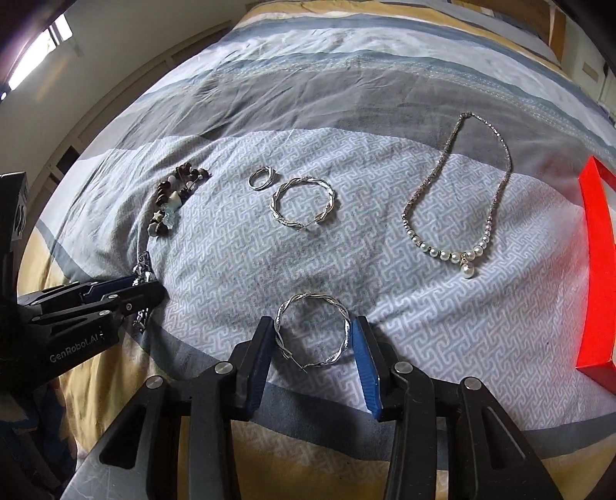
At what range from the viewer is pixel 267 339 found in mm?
99

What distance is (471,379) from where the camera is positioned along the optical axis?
6.4 cm

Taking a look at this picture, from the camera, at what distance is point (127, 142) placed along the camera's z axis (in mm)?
266

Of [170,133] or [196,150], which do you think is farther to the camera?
[170,133]

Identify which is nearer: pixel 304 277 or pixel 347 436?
pixel 347 436

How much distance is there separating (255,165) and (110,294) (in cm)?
14.0

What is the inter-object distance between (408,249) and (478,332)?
5.7 centimetres

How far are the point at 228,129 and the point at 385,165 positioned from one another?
0.163 meters

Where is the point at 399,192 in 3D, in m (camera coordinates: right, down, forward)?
(0.052, -0.042, 0.133)

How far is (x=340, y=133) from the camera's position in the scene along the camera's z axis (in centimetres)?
16.4

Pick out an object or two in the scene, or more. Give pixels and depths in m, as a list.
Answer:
- striped bedspread (346,126): 0.166 m

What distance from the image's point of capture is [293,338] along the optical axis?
0.362 feet

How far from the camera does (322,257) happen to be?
0.124 m

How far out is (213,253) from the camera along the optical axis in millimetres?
138

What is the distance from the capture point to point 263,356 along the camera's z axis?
90 millimetres

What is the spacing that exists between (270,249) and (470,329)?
0.114 m

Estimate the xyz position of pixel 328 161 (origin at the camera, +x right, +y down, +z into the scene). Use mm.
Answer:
(10, -69, 152)

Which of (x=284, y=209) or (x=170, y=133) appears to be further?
(x=170, y=133)
